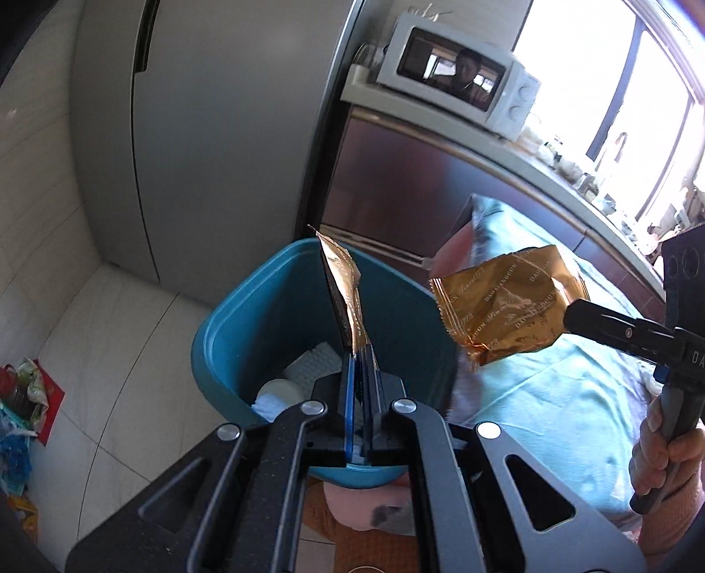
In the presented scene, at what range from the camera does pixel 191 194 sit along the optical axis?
57.4 cm

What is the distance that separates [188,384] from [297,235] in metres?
0.59

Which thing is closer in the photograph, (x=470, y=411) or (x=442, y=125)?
(x=470, y=411)

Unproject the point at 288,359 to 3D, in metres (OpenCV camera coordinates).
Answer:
(-0.086, 0.095, 0.331)

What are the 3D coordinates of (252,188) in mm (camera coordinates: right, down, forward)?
(-232, -217, 554)

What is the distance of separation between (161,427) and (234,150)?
0.80 metres

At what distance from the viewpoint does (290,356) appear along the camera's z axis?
332 millimetres

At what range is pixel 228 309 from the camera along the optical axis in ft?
0.66

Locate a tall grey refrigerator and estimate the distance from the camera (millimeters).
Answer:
(212, 132), 459 millimeters

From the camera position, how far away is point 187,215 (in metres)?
0.62

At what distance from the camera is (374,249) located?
0.72 m

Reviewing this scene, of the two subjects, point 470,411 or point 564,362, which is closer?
point 470,411

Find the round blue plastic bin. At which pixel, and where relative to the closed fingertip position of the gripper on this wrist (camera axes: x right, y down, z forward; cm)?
[229,326], offset (-10.3, 0.0, 7.5)

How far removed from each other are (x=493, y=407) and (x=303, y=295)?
225 millimetres

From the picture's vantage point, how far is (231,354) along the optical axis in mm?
218

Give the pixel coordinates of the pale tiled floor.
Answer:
[110, 353]

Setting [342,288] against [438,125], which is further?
[438,125]

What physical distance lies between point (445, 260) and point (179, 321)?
2.940 feet

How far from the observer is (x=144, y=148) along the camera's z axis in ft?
1.56

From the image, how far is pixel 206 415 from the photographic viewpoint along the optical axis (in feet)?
2.17
